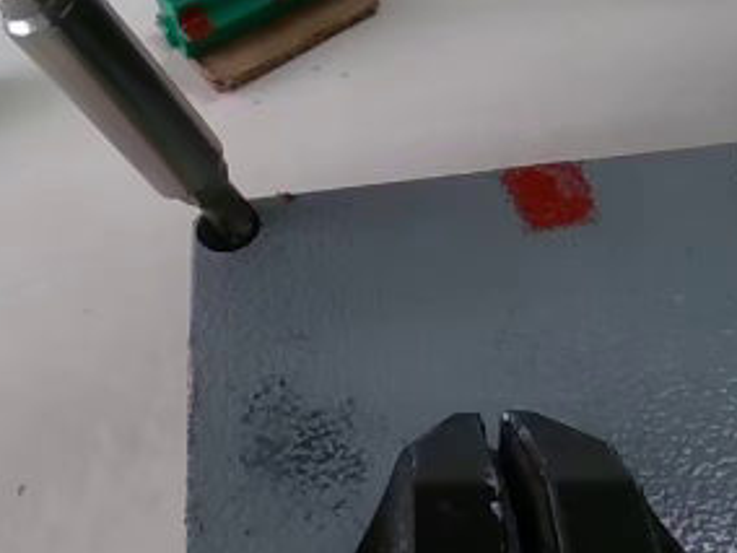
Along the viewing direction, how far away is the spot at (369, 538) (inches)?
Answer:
roughly 3.3 inches
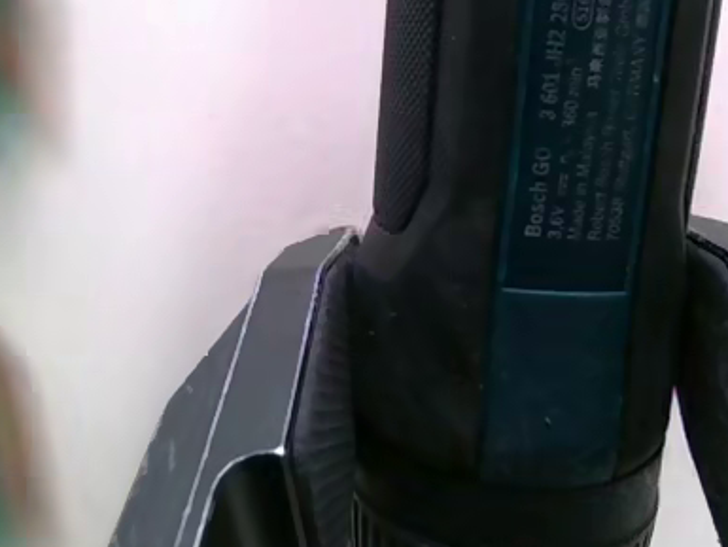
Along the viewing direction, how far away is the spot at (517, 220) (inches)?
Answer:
roughly 2.7 inches
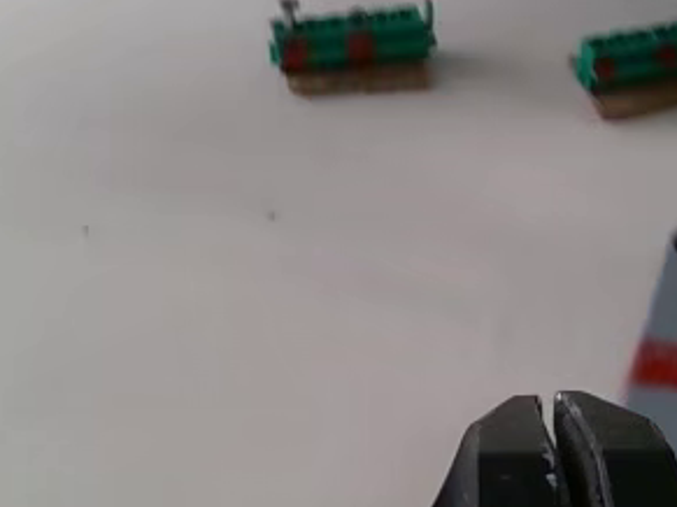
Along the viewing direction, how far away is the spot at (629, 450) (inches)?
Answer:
roughly 2.9 inches
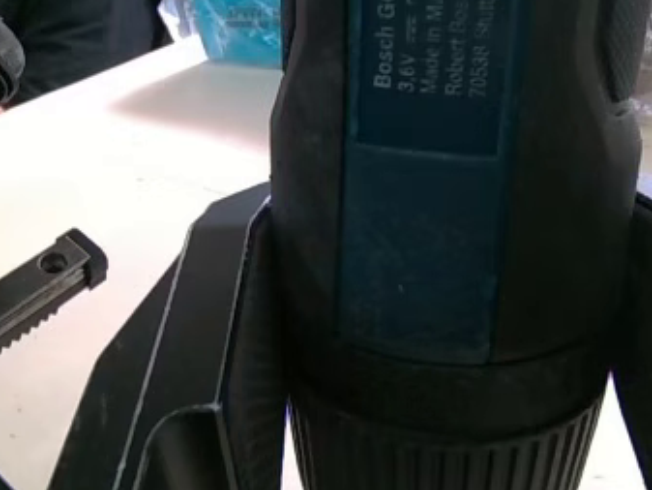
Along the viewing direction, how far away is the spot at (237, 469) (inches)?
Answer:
roughly 2.5 inches
